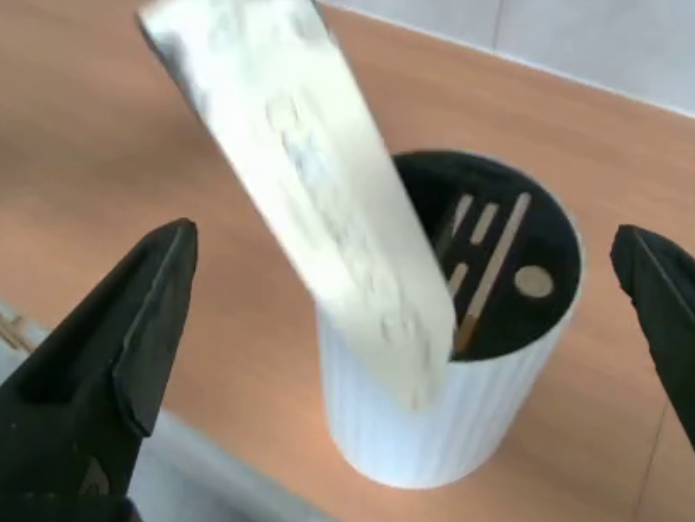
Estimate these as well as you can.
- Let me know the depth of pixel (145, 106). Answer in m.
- Approx. 0.742 m.
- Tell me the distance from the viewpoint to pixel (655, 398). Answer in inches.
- Approx. 17.9 in.
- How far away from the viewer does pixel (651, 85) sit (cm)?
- Approx. 67.1 cm.
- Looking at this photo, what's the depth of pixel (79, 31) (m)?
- Approx. 0.873 m.
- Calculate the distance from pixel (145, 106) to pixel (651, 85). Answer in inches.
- Approx. 25.6 in.
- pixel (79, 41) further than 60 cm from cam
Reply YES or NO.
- YES.
